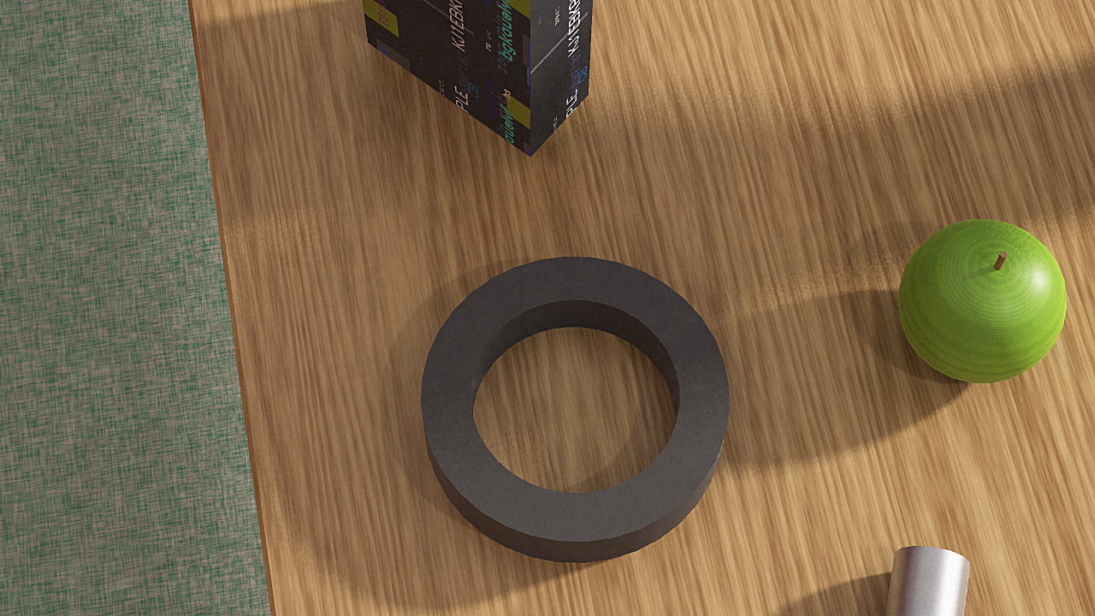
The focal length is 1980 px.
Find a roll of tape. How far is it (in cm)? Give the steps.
Position in the image: (593, 306)
Edges: (422, 409), (729, 409)
Apparent span = 729 - 422 = 307 px
Actual span ≈ 11.1 cm
Depth = focal length × actual span / apparent span = 1980 × 11.1 / 307 = 71.6 cm
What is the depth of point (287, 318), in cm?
75.8
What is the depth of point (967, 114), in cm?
79.9
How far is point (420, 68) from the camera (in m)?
0.79
